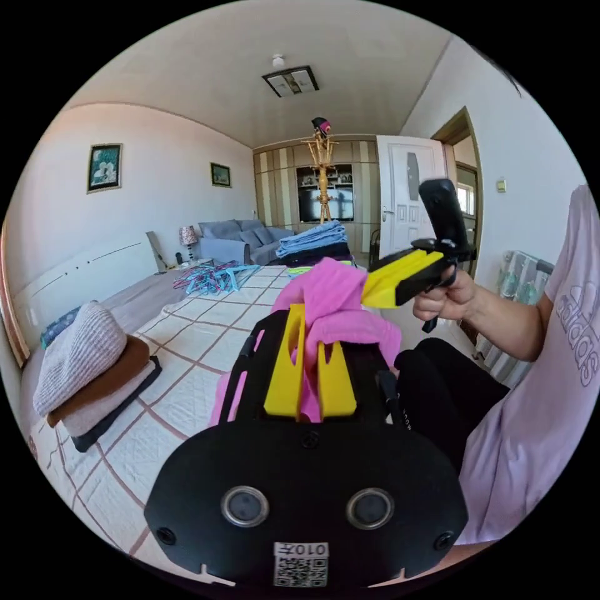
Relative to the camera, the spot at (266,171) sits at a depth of 3994 mm.
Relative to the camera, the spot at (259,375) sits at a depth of 75 mm.
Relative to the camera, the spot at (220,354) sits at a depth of 532 mm.
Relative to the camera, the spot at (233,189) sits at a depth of 3431 mm.
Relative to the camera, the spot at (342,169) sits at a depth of 3632 mm.
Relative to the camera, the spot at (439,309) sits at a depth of 178 mm.
